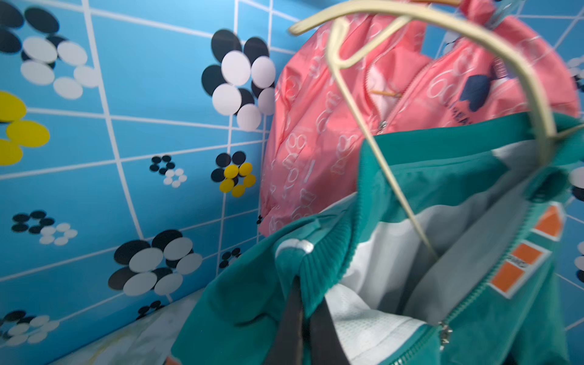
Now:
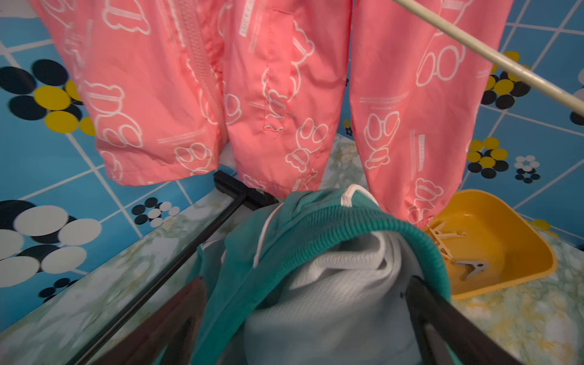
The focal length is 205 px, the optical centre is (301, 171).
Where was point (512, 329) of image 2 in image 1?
out of view
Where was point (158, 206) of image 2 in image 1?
[237, 256]
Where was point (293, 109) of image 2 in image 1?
hidden
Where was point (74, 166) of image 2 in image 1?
[213, 214]
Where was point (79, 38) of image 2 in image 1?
[301, 166]
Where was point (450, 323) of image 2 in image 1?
on the gripper
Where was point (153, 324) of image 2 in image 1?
on the gripper
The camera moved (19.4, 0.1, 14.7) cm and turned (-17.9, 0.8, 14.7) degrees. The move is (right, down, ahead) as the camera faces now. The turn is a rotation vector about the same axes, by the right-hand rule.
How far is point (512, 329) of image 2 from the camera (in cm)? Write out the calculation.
Match in image 1: out of view, so can't triangulate
Depth by eye ≈ 31.6 cm
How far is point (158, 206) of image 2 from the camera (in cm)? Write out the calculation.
Match in image 1: (237, 256)
Lens distortion: small
Corrected for the turn = (237, 256) rotated by (17.9, -0.8, -14.7) degrees = (253, 201)
Disparity in x = 253 − 158 = 95 px
Pixels from centre = 253 − 301 = -48 px
Depth = (focal length × move right − pixels from centre × move ahead) / disparity = (205 × 19.4 − (-48) × 14.7) / 95 = (3977 − (-705.6)) / 95 = 4682.6 / 95 = 49.3 cm
